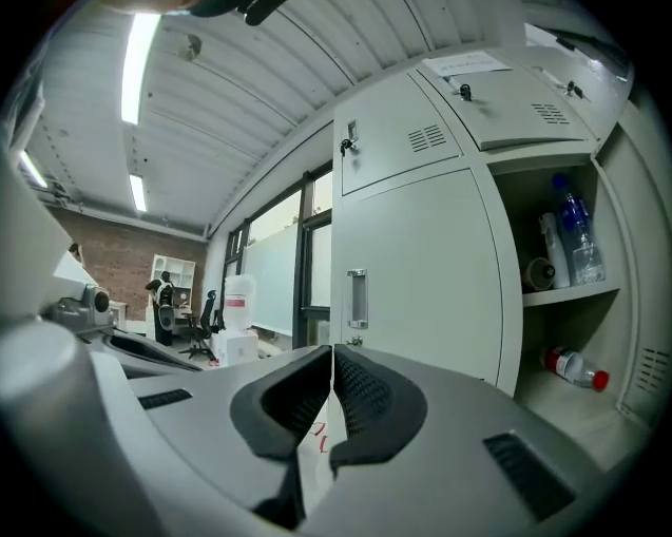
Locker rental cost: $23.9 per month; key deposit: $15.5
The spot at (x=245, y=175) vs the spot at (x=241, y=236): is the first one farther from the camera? No.
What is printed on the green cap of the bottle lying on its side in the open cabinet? The cap is red, not green.
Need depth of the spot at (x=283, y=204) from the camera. 213 cm, roughly.
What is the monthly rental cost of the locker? $23.9 per month
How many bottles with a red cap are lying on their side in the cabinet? There is one bottle with a red cap lying on its side.
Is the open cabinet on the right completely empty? No, there are bottles in it.
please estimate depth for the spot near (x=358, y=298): Maybe 29 cm.
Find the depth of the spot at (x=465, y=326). The spot at (x=465, y=326) sits about 18 cm away.
